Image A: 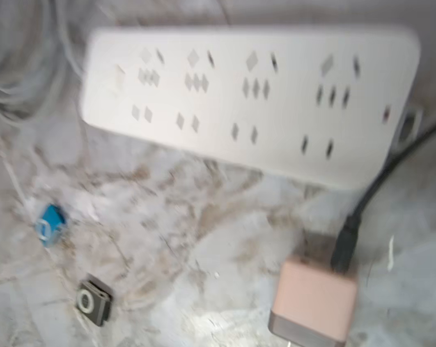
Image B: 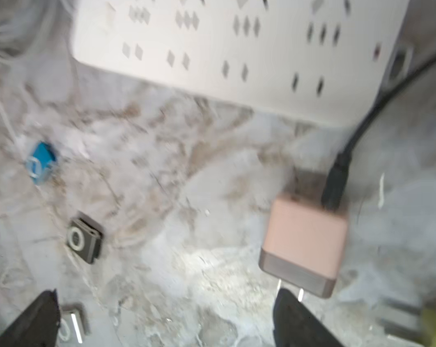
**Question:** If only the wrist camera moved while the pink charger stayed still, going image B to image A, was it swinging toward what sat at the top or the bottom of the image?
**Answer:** the top

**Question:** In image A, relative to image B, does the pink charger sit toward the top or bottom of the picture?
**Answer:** bottom

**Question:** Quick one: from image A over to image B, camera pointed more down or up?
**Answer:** down

